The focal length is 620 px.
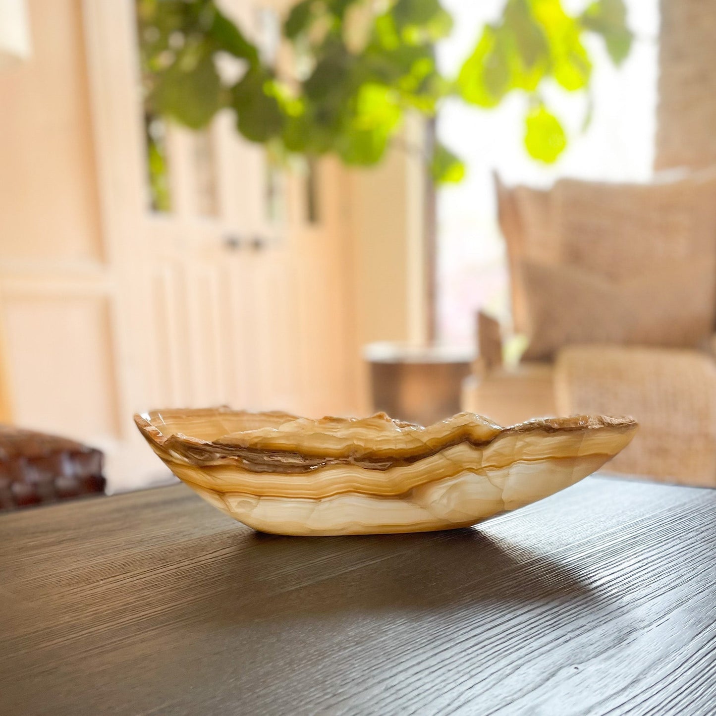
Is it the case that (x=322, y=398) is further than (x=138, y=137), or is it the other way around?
(x=322, y=398)

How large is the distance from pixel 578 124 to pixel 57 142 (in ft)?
5.27

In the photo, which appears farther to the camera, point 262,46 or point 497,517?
point 262,46

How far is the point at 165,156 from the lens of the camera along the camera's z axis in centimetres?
241

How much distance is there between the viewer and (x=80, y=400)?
211cm

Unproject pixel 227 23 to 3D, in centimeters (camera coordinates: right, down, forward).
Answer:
(-35, -90, 168)

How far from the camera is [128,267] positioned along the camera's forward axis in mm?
2238

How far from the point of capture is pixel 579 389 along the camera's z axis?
133cm

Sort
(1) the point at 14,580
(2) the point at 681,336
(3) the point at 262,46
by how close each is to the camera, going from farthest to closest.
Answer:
(3) the point at 262,46
(2) the point at 681,336
(1) the point at 14,580

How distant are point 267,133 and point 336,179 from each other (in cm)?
147

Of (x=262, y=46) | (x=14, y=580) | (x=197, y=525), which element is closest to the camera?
(x=14, y=580)

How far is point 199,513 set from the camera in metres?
0.56

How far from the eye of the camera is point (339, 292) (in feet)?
10.7

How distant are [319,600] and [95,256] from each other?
2.04 metres

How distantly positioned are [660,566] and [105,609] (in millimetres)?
348

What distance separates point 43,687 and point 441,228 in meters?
3.06

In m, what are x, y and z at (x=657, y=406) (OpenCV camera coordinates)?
(0.62, 0.10, 1.30)

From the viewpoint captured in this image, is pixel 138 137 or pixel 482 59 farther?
pixel 138 137

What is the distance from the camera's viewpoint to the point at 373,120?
2.03 metres

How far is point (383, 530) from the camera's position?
0.46 metres

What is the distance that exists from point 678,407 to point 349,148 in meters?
1.28

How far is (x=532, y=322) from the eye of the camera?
1.61 metres

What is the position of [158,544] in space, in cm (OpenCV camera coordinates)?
(-15, 14, 48)
